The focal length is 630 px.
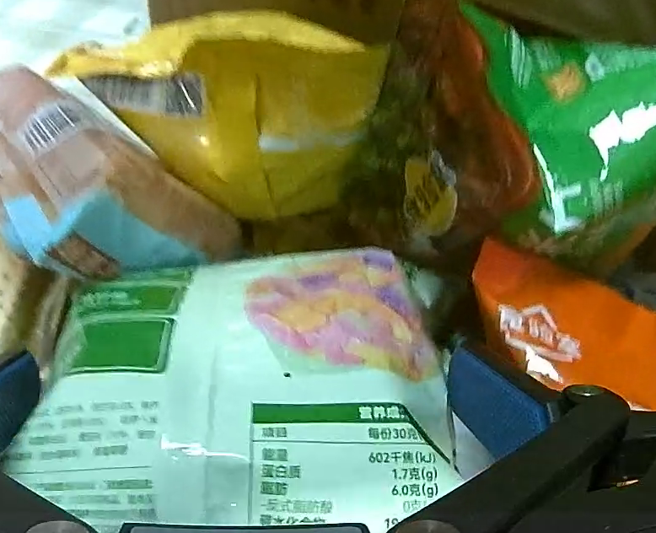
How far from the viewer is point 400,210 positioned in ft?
0.757

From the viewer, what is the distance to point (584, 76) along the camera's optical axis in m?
0.190

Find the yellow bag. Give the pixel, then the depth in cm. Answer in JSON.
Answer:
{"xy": [247, 114], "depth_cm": 20.7}

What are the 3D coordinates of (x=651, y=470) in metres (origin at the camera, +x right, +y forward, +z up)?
(0.042, 0.070, -0.027)

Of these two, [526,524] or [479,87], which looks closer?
[526,524]

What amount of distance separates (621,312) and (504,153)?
0.072 metres

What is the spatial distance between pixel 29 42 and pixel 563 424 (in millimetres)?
424

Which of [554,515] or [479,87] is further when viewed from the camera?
[479,87]

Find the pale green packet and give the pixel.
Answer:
[241, 399]

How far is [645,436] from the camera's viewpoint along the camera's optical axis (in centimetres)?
8.4

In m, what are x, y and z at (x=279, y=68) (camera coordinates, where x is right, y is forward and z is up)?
(-0.016, 0.204, 0.066)

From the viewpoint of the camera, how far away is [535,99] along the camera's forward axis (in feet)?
0.628

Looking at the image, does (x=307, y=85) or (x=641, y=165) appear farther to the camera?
(x=307, y=85)

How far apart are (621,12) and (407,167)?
0.106 meters

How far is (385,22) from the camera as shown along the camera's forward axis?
0.820 ft

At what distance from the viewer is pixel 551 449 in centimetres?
7.9

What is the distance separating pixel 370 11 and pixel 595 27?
0.094m

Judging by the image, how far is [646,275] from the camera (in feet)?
0.983

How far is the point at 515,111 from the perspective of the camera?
0.628 feet
